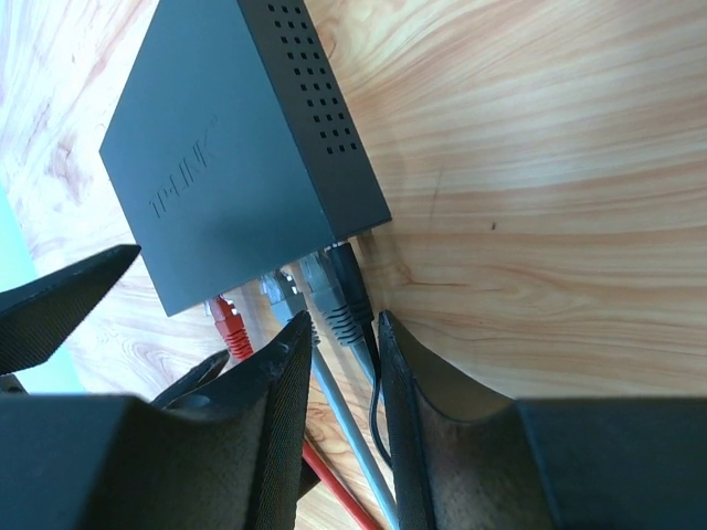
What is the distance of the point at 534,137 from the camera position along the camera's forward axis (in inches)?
3.82

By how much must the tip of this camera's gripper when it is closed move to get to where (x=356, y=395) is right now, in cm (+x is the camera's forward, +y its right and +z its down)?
(2.7, 0.4, 3.4)

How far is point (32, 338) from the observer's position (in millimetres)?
175

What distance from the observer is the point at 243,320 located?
0.747 feet

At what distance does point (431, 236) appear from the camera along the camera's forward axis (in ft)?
0.413

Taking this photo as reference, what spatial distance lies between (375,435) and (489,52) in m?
0.136

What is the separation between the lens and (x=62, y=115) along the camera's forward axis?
348 millimetres

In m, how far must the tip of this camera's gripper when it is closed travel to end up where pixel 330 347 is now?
0.033

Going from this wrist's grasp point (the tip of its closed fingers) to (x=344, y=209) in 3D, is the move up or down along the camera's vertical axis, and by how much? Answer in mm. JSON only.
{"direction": "up", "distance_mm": 35}

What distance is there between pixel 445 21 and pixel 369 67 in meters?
0.027

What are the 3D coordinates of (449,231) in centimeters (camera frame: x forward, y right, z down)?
(12.1, 2.8, -0.9)

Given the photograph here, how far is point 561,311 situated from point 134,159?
0.189 meters

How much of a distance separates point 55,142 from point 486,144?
0.422 meters

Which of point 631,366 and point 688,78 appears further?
point 631,366

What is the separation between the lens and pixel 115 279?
187 mm

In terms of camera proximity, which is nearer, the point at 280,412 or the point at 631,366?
the point at 280,412

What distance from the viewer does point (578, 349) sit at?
4.12 inches

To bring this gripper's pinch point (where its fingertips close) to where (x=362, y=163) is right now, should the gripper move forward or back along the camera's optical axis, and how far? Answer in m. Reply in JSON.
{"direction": "back", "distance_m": 0.021}

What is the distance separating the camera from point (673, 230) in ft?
0.275

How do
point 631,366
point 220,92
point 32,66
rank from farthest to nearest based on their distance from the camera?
point 32,66 > point 220,92 > point 631,366

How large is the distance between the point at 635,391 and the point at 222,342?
8.42 inches

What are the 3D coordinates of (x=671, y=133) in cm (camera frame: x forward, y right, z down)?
(7.9, 6.1, -2.4)

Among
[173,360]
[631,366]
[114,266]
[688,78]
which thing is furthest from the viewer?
[173,360]

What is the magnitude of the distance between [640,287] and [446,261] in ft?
0.158

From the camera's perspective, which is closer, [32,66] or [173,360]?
[173,360]

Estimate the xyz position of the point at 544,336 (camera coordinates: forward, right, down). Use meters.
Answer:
(0.110, 0.051, 0.019)

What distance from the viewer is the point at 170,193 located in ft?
0.599
